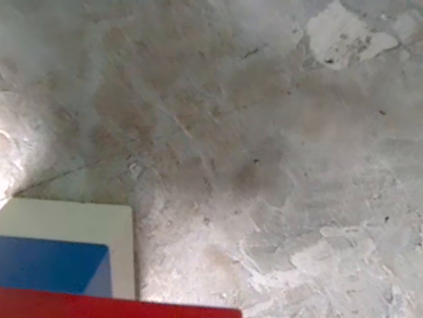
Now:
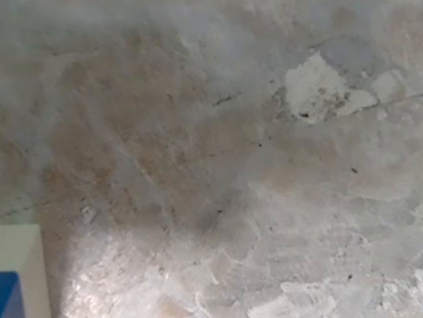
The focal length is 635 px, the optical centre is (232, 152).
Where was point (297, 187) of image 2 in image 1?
[328, 132]
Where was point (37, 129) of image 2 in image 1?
[83, 92]
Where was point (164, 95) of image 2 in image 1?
[196, 52]
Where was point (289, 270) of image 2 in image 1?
[327, 214]
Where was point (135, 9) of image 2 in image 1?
out of view
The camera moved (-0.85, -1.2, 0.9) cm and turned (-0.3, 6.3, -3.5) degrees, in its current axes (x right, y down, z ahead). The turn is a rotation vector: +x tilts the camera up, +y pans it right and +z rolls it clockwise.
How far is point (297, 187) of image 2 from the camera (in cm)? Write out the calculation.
Match in image 1: (328, 132)
Lens distortion: small
Corrected for the turn = (328, 132) rotated by (0.3, -6.3, 3.5) degrees = (259, 133)
Parallax in y = 133 − 187 = -54 px
Pixels from centre = 133 − 152 = -19 px
Depth = (focal length × move down − pixels from centre × move ahead) / parallax = (635 × (-1.2) − (-19) × 0.9) / (-54) = (-762 − (-17.1)) / (-54) = -744.9 / (-54) = 13.8 cm
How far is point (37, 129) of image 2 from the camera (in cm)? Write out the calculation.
Match in image 1: (83, 92)
Lens distortion: small
Corrected for the turn = (83, 92) rotated by (0.3, -6.3, 3.5) degrees = (11, 75)
Parallax in y = 75 − 129 = -54 px
Pixels from centre = 75 − 152 = -77 px
Depth = (focal length × move down − pixels from centre × move ahead) / parallax = (635 × (-1.2) − (-77) × 0.9) / (-54) = (-762 − (-69.3)) / (-54) = -692.7 / (-54) = 12.8 cm
